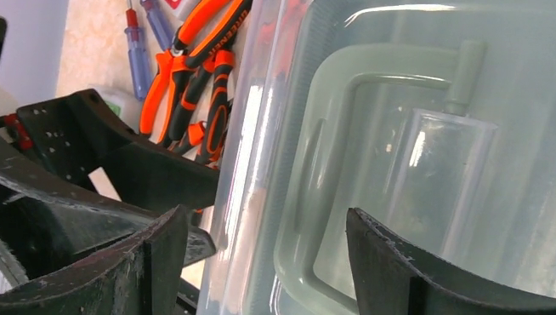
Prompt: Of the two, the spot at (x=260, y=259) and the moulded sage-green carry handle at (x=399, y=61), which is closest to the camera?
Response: The moulded sage-green carry handle at (x=399, y=61) is nearer the lens.

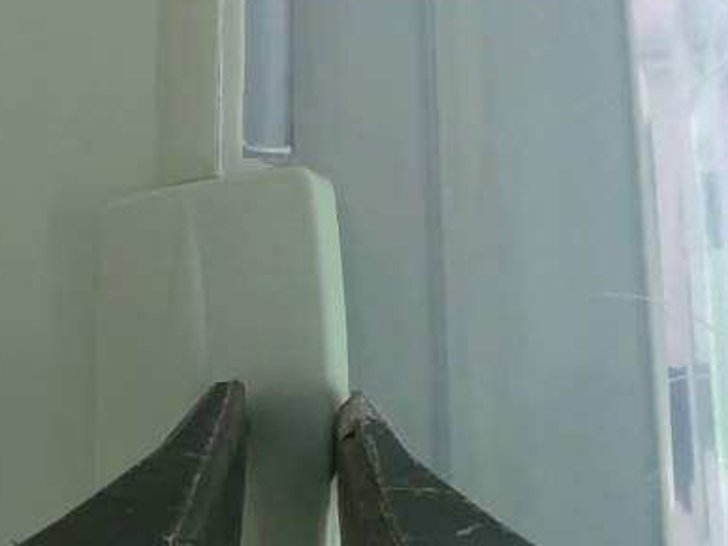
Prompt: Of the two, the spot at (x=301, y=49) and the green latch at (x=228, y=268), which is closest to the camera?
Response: The green latch at (x=228, y=268) is nearer the lens.

